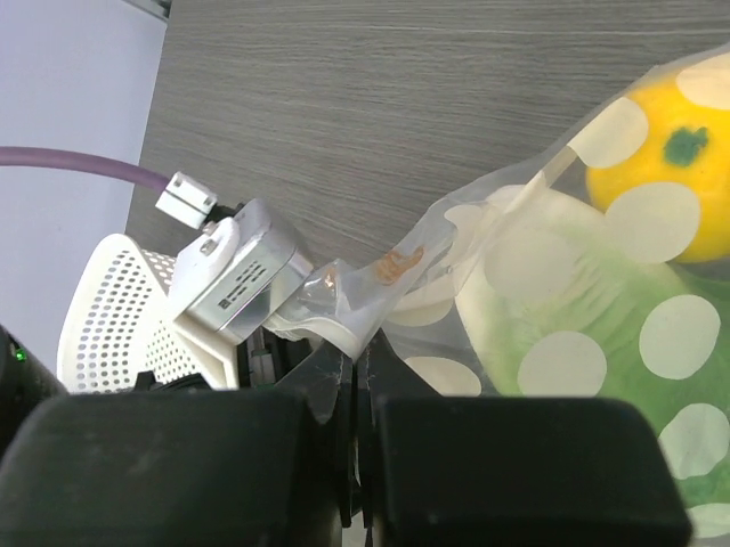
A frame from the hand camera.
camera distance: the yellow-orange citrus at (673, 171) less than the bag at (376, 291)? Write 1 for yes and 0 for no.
0
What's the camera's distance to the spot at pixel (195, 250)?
I'd estimate 158 millimetres.
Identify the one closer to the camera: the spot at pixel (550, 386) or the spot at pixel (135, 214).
The spot at pixel (550, 386), I think.
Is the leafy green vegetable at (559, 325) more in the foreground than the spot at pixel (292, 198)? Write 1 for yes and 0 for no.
1
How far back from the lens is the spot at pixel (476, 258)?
199 millimetres.
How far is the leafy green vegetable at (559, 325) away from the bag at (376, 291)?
I get 100 millimetres.
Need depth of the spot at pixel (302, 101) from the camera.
Around 414 millimetres.
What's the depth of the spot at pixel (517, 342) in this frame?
Depth: 201 millimetres.
